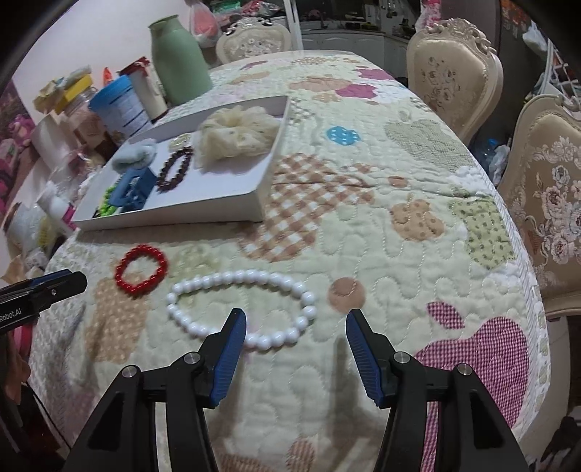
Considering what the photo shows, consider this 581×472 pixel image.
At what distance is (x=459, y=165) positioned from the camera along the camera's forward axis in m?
0.193

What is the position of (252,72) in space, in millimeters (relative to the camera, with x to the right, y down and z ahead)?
(-116, -538, 477)

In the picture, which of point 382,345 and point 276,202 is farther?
point 276,202

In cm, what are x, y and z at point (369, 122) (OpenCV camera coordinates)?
(10.4, -18.2, 24.9)

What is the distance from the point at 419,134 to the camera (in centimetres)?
22.9

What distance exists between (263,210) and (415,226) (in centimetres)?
12.8

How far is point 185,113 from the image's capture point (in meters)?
0.380

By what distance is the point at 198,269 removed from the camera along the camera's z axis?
176 millimetres

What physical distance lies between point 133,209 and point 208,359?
237 millimetres

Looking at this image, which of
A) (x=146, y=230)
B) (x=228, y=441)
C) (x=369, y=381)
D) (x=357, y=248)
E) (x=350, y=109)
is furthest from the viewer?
(x=350, y=109)

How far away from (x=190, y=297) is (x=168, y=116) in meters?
0.500

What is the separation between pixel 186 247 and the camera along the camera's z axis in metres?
0.190

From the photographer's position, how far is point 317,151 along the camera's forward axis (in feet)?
0.742

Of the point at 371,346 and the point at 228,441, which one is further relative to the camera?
the point at 228,441

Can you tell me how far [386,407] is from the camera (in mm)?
63

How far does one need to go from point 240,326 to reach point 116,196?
250 millimetres

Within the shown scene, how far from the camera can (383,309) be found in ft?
0.456

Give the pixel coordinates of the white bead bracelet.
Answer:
[263,342]
